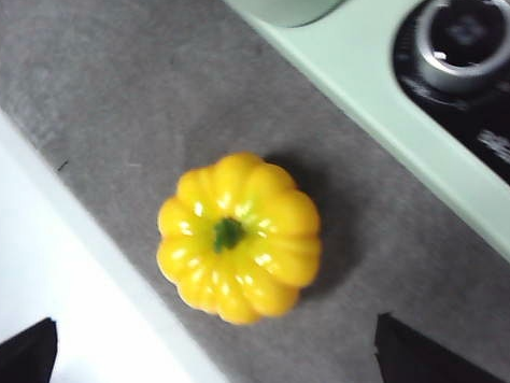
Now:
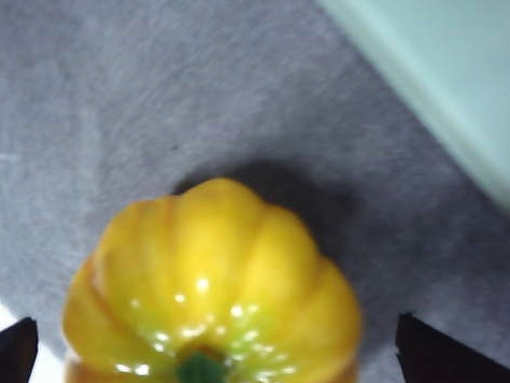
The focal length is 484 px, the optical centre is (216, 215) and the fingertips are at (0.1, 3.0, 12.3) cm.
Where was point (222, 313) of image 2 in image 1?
[234, 201]
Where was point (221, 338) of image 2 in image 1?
[234, 212]
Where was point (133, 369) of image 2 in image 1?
[191, 229]
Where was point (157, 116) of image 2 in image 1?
[216, 136]
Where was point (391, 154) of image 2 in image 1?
[346, 145]
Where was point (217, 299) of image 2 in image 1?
[232, 196]
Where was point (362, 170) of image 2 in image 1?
[330, 156]
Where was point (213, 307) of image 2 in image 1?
[230, 199]
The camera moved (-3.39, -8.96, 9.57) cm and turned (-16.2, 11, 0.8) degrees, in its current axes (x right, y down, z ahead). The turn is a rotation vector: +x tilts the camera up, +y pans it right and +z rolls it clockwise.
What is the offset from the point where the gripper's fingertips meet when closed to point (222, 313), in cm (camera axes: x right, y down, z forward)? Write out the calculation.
In image 1: (234, 201)
Lens distortion: small
With the camera's turn undone = (234, 201) rotated by (16.2, -11, -0.8) degrees = (137, 58)
Parallax in y = 58 - 313 = -255 px
Pixels from centre = 58 - 215 = -157 px
Depth = (focal length * move down - pixels from centre * move ahead) / parallax = (484 * (-8.96) - (-157) * 9.57) / (-255) = (-4336.64 - (-1502.49)) / (-255) = -2834.15 / (-255) = 11.1 cm
Right of the camera = (x - centre x) * depth / focal length = (222 - 216) * 11.1 / 484 = 0.1 cm
Down from the camera = (y - centre y) * depth / focal length = (313 - 215) * 11.1 / 484 = 2.2 cm
From the fingertips = (right, down, depth) - fingertips = (0.1, 2.2, 11.1) - (0.1, 3.0, 12.3) = (0.0, -0.8, -1.2) cm
If I closed now, would that point be between the fingertips? maybe
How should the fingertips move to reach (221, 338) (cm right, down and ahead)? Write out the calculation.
In image 1: (234, 212)
Lens distortion: small
With the camera's turn undone = (234, 212) rotated by (16.2, -11, -0.8) degrees = (138, 70)
Parallax in y = 70 - 338 = -268 px
Pixels from centre = 70 - 215 = -145 px
Depth = (focal length * move down - pixels from centre * move ahead) / parallax = (484 * (-8.96) - (-145) * 9.57) / (-268) = (-4336.64 - (-1387.65)) / (-268) = -2948.99 / (-268) = 11.0 cm
Right of the camera = (x - centre x) * depth / focal length = (221 - 216) * 11.0 / 484 = 0.1 cm
Down from the camera = (y - centre y) * depth / focal length = (338 - 215) * 11.0 / 484 = 2.8 cm
From the fingertips = (right, down, depth) - fingertips = (0.1, 2.8, 11.0) - (0.1, 3.0, 12.3) = (0.0, -0.2, -1.3) cm
If I closed now, would that point be between the fingertips? yes
